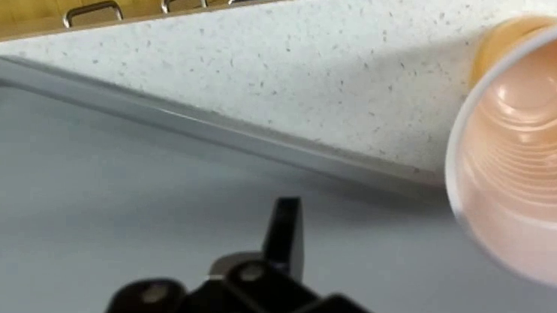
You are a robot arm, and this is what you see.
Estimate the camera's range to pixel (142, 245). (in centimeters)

35.8 centimeters.

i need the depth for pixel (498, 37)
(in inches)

9.8 inches.

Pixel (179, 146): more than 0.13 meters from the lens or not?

Yes.

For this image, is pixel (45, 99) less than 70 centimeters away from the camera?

Yes.

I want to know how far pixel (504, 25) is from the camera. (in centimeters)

25.4 centimeters.

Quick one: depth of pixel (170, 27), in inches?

11.8 inches.

